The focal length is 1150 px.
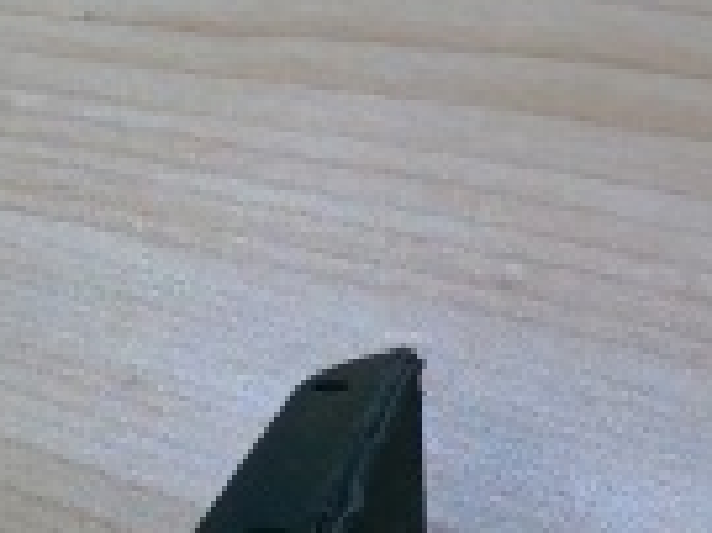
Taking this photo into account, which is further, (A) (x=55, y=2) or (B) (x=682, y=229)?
(A) (x=55, y=2)

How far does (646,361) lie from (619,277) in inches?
0.44

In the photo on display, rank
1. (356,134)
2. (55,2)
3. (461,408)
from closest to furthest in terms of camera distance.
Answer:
(461,408), (356,134), (55,2)

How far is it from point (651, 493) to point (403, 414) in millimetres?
32

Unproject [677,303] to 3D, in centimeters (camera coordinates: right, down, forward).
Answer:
(3.4, 0.4, 12.0)

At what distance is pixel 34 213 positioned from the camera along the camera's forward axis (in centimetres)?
14.1

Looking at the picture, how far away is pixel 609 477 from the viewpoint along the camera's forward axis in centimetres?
10.9

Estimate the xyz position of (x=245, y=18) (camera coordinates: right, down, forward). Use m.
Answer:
(-0.013, -0.031, 0.155)

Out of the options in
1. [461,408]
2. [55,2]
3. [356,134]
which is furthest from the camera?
[55,2]

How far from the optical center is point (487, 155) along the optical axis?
136 millimetres

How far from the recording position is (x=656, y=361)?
0.381 feet

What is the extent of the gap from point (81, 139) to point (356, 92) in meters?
0.032

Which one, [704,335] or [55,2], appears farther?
[55,2]

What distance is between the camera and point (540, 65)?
14.4 centimetres

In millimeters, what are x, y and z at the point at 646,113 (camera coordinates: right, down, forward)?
(35, -18, 137)

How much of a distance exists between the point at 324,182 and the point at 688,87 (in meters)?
0.045

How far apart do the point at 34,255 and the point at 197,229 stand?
0.018 m

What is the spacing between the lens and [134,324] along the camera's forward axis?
0.129 m

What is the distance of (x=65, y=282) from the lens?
0.134 meters

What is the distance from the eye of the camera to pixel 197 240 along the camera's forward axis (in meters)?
0.135

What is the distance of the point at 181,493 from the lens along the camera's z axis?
116 mm

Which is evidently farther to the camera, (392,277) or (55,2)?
(55,2)
